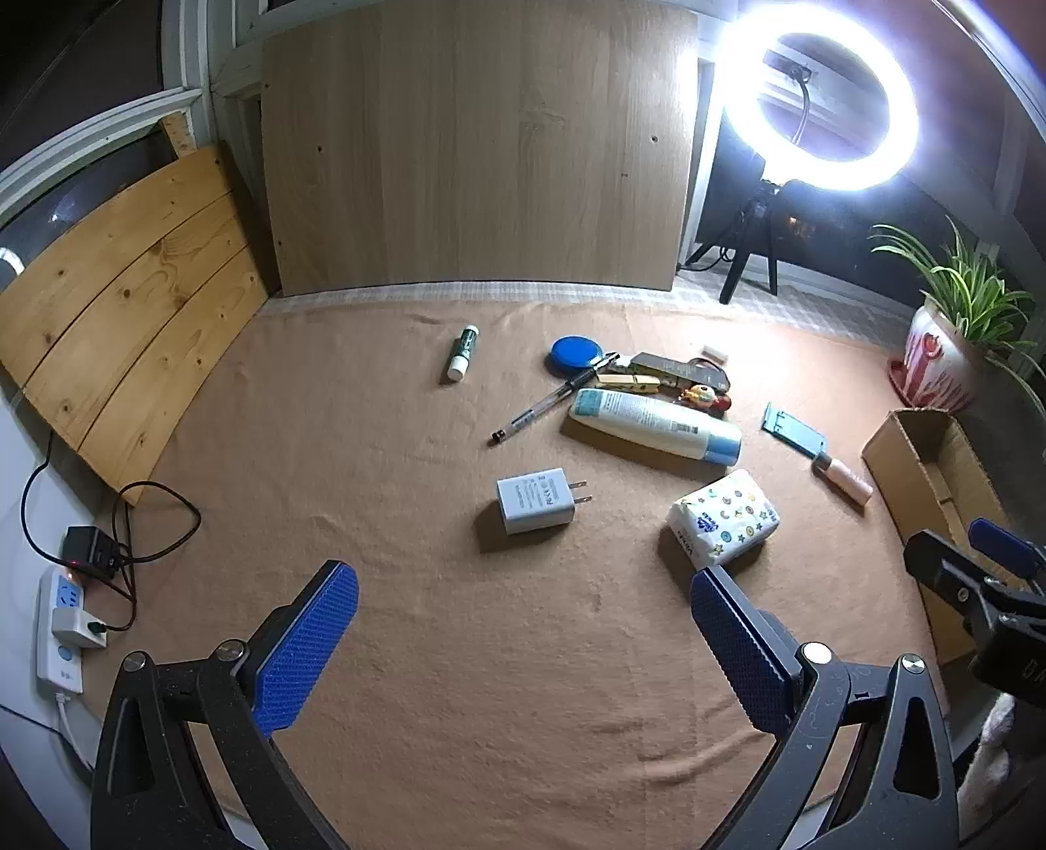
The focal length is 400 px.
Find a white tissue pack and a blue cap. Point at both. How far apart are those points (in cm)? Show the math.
White tissue pack: pixel (724, 518), depth ≈ 24.6 cm
Blue cap: pixel (572, 352), depth ≈ 37.4 cm
Difference in the image plane ≈ 16.4 cm
Depth difference = 37.4 − 24.6 = 12.8 cm
Distance = √(difference in the image plane² + depth difference²) = √(16.4² + 12.8²) = 20.8 cm
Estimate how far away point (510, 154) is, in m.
0.381
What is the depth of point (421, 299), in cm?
45.4
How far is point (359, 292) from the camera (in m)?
0.474
